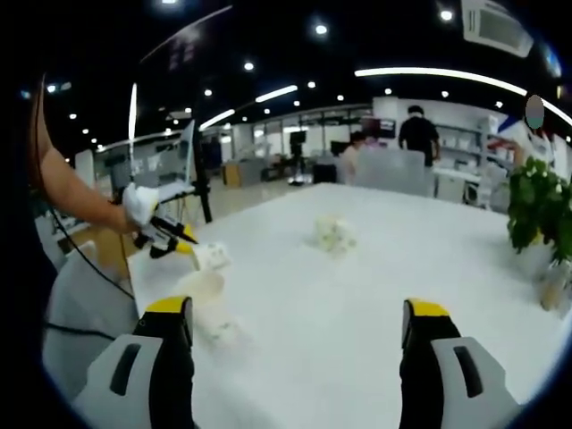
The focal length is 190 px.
Looking at pixel [228, 145] and pixel [400, 113], what sits nearer the lens is pixel [400, 113].
Looking at pixel [401, 71] and pixel [346, 240], what sits nearer the lens is pixel [346, 240].
Looking at pixel [241, 318] and pixel [254, 182], what sits nearer the lens is pixel [241, 318].
Pixel [341, 300] appears at a camera distance of 30 cm.
The real-world distance between pixel [241, 318] and pixel [400, 113] is approximately 542 cm.
